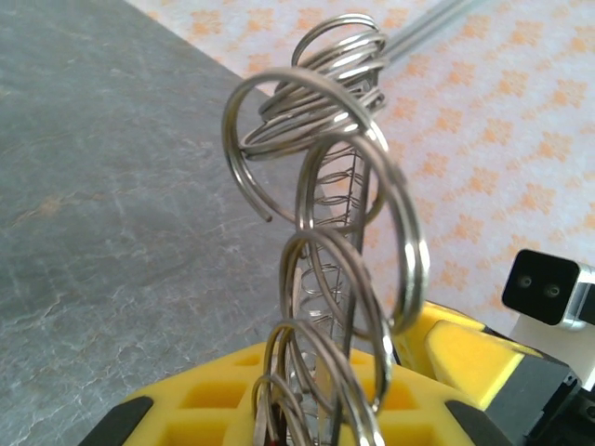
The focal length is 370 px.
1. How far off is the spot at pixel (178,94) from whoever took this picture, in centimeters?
Approximately 50.2 centimeters.
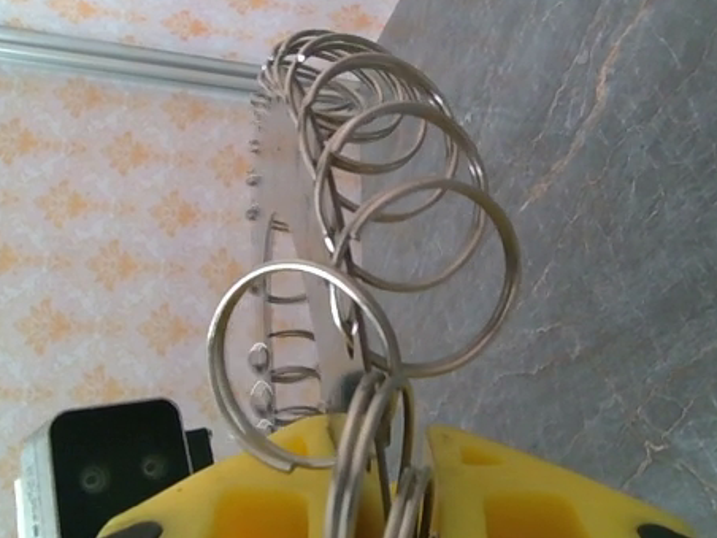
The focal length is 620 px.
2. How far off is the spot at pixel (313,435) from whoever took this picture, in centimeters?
Approximately 8.8 centimeters.
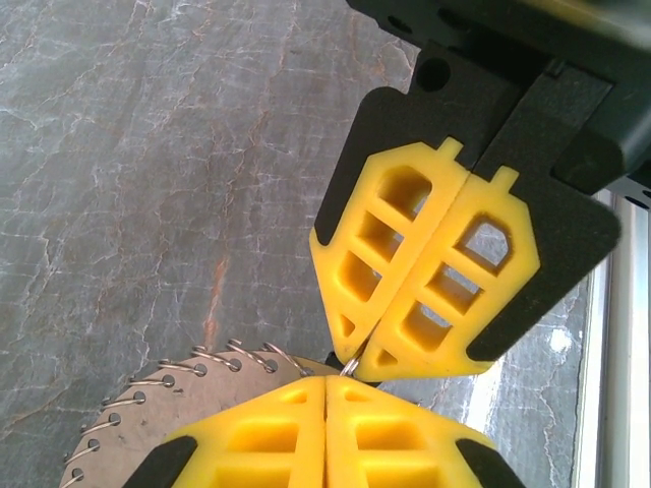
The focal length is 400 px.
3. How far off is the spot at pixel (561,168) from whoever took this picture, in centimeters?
Approximately 6.3 centimeters.
